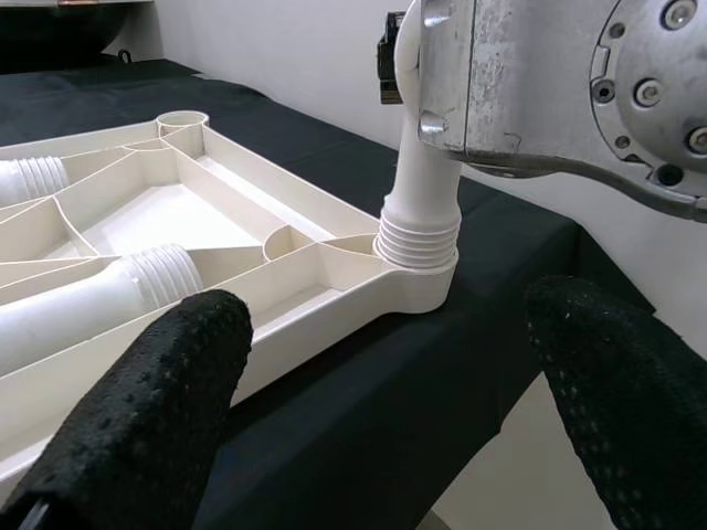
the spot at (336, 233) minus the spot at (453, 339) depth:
8.0 cm
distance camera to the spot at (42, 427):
19.5 cm
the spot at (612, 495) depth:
7.1 cm
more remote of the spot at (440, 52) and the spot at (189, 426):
the spot at (440, 52)
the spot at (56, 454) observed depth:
5.5 cm
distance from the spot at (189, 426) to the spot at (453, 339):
22.8 cm
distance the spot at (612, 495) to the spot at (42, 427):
21.8 cm
